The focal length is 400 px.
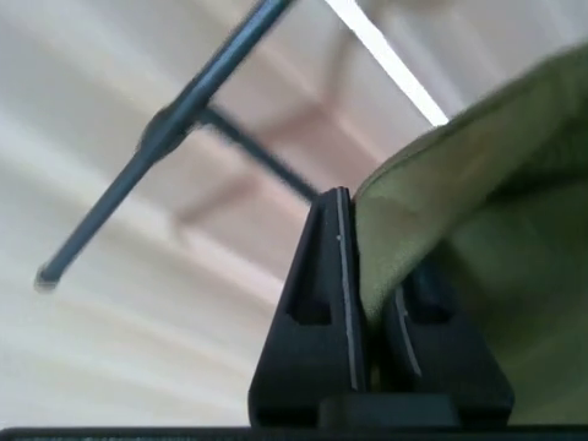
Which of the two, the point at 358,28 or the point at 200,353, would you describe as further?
the point at 200,353

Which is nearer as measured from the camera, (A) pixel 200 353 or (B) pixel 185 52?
(B) pixel 185 52

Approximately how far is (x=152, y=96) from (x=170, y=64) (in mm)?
47

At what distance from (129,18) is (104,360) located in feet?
2.044

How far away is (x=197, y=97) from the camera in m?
0.354

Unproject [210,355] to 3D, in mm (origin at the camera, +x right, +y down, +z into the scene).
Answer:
(-173, 280, 835)

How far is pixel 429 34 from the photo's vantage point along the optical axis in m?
0.496

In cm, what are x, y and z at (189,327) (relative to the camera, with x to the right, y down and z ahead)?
(-19.7, 20.3, 76.7)

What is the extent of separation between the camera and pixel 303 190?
1.389ft

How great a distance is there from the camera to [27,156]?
0.524 m

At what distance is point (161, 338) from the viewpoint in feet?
2.537

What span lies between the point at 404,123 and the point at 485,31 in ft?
0.516

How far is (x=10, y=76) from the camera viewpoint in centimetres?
46.8

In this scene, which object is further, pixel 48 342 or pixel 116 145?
pixel 48 342

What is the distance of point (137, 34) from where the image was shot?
45.7 cm

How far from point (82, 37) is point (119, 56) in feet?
0.128

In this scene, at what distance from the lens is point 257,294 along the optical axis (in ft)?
2.462

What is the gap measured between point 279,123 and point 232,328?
0.444 metres

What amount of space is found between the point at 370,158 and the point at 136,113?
33.3 cm

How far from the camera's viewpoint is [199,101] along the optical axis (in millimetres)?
355

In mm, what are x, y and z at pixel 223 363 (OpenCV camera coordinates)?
(-149, 304, 858)
